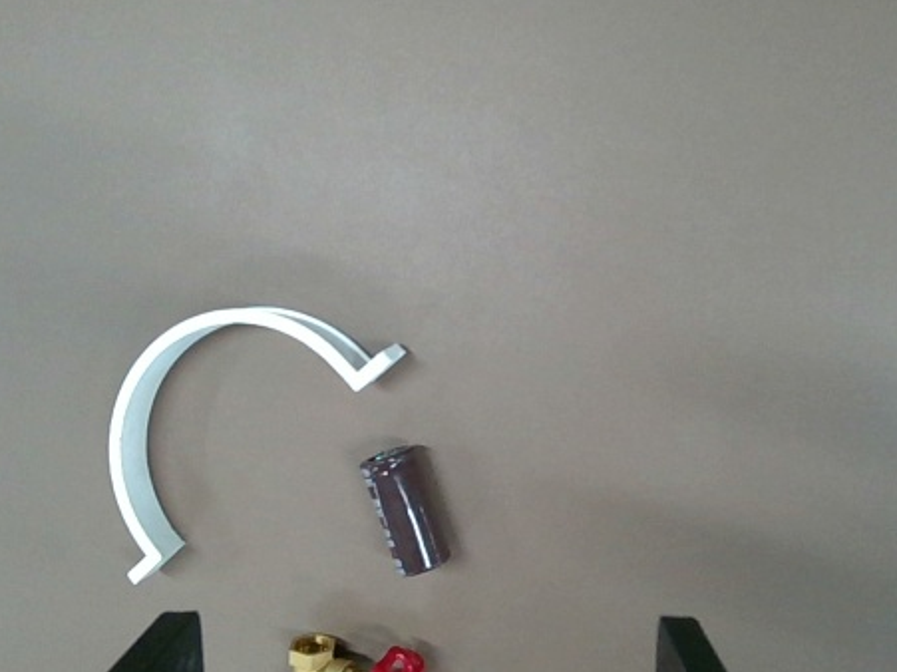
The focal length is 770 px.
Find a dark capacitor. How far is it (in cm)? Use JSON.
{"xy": [402, 509], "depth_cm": 38.9}
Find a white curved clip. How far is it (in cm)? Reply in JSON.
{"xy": [132, 422], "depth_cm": 42.2}
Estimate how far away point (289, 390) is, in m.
0.419
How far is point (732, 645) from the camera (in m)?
0.391
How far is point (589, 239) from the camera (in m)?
0.381
